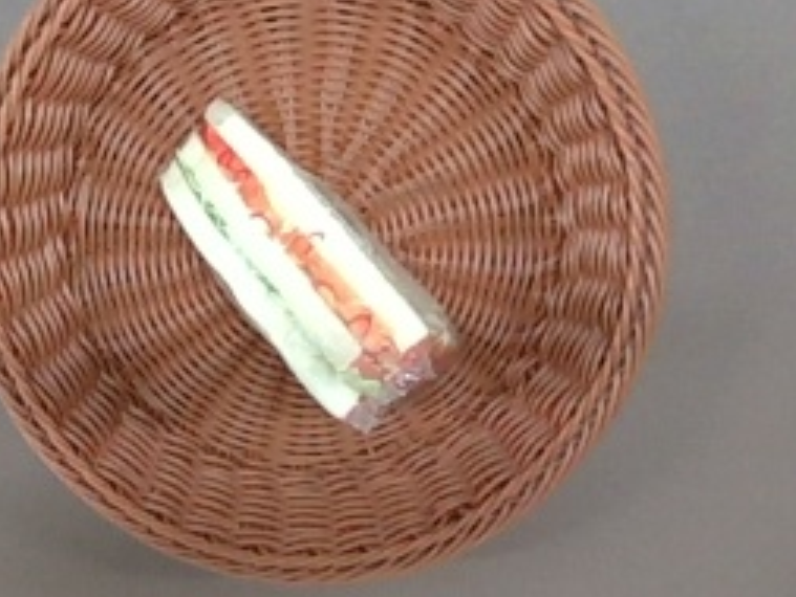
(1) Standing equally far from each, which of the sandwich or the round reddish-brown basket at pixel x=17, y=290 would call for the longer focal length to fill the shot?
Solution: the sandwich
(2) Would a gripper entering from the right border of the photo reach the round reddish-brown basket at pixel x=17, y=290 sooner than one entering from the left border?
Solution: no
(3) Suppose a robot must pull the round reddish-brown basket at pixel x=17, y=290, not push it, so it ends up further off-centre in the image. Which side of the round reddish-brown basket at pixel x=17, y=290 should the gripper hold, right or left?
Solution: left
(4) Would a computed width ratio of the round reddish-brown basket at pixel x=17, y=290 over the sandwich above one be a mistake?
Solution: no
